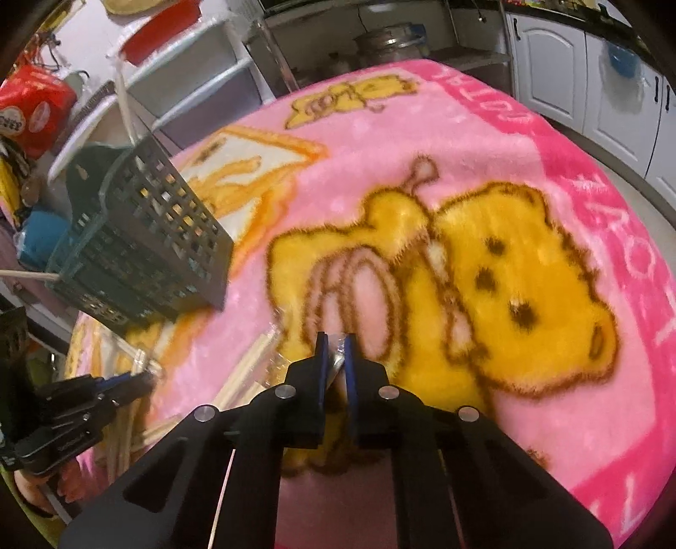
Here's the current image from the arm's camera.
How much distance separates the camera from pixel column 309, row 458? A rough figure will do. Answer: 0.10m.
How much distance separates the camera from pixel column 518, row 216? A rough figure will do. Answer: 0.13m.
How much distance separates the camera from pixel column 366, row 404? A rough figure will do. Answer: 0.08m.
How much distance separates the camera from pixel column 488, row 256? A rough figure will do. Answer: 0.13m.
How much distance separates the camera from pixel column 511, row 93? A rough figure will do. Answer: 0.87m.
How much distance separates the camera from pixel column 487, row 221? A rough figure will do. Answer: 0.14m.
What distance is pixel column 284, row 291 from the camera at? A rough figure will do. Answer: 0.16m.
